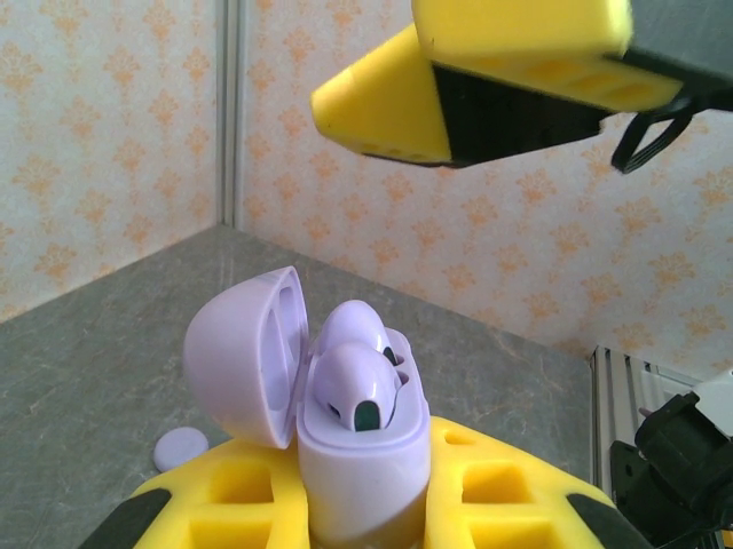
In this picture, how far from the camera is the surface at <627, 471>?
50.0 centimetres.
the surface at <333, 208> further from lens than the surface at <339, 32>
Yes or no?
Yes.
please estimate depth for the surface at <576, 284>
69.9 centimetres.
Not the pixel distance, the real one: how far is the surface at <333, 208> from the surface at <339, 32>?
28.8 centimetres.
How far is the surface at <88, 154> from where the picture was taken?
61.9 centimetres.
